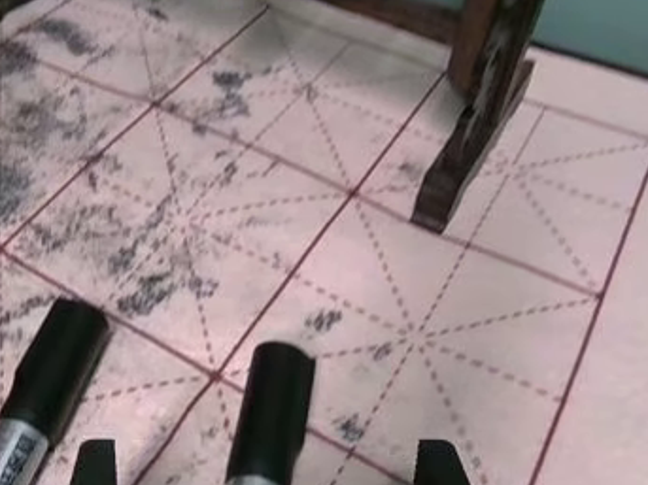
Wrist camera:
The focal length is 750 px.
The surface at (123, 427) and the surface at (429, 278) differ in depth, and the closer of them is the surface at (123, 427).
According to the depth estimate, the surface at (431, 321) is 26.8cm from the camera.
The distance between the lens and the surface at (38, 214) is 28.4cm.
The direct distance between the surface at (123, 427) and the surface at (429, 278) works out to 12.2cm.
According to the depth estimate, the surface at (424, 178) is 28.7cm from the camera.
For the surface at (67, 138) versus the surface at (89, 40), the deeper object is the surface at (89, 40).
